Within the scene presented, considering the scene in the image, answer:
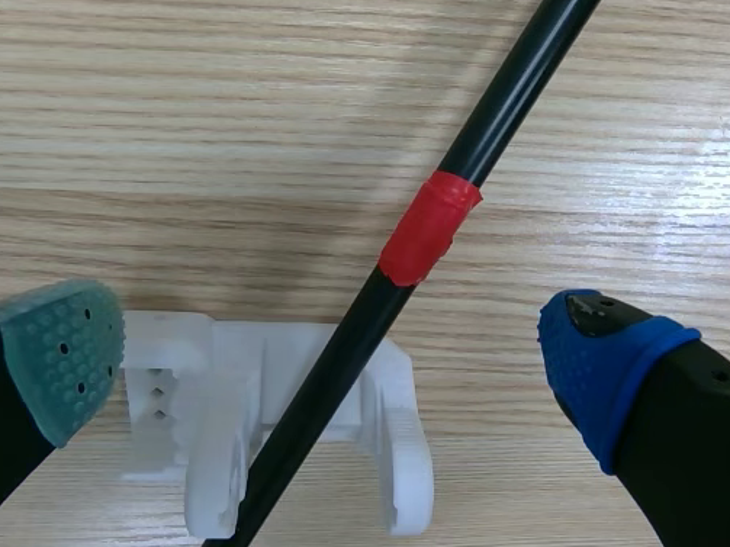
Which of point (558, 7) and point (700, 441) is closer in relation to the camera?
point (700, 441)

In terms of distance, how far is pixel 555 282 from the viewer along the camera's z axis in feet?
0.59

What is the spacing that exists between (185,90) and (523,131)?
0.300ft

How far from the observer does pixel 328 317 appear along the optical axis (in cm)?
17.7

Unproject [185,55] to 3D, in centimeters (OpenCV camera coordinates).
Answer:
(-4.5, -5.5, 14.4)

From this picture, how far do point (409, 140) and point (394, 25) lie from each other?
2.9 centimetres

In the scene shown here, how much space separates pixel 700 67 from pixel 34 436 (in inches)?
7.18

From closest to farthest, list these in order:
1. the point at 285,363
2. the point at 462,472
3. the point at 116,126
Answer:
the point at 116,126, the point at 285,363, the point at 462,472

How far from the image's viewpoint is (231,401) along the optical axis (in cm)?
15.3

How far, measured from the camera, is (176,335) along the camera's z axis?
0.523ft

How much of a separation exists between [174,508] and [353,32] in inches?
6.63

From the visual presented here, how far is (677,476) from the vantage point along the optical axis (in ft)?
0.27

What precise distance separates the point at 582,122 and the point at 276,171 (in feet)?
0.29

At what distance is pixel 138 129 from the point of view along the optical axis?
0.493 ft

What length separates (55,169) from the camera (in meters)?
0.15

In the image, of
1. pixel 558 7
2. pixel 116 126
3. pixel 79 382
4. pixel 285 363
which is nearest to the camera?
pixel 79 382

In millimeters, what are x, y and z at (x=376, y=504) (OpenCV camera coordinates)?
(4, 86, 209)

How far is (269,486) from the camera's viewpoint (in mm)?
154

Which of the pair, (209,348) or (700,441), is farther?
(209,348)

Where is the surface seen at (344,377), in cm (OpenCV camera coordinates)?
(-0.5, 2.7, 14.8)

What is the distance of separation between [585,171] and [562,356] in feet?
0.26

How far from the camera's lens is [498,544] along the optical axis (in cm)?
22.4
